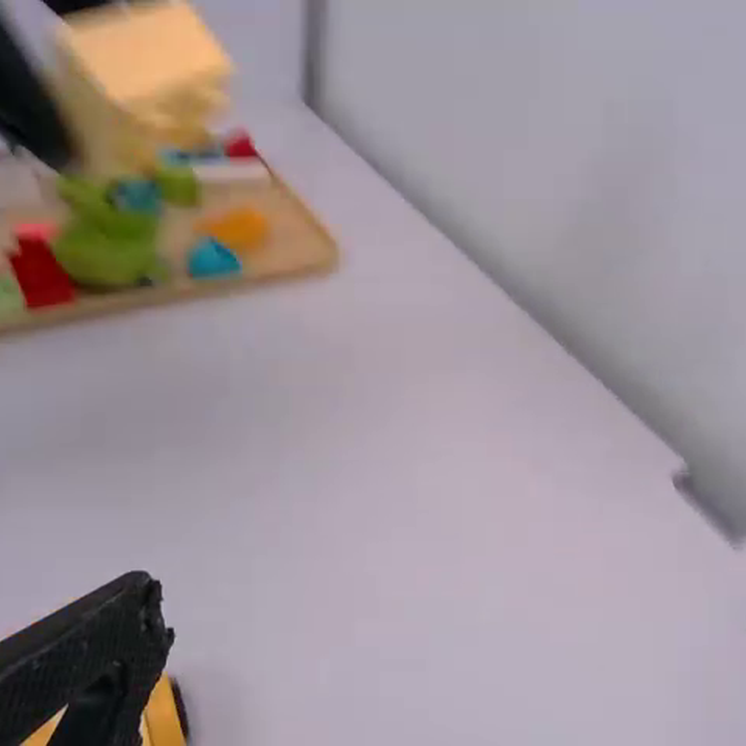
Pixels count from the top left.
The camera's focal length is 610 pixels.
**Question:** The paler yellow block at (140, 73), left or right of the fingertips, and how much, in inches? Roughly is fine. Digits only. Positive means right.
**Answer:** -3

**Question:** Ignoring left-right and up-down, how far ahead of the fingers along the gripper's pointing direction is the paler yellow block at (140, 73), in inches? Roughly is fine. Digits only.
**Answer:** 3

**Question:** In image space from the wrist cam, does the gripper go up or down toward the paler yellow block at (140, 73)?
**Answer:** up

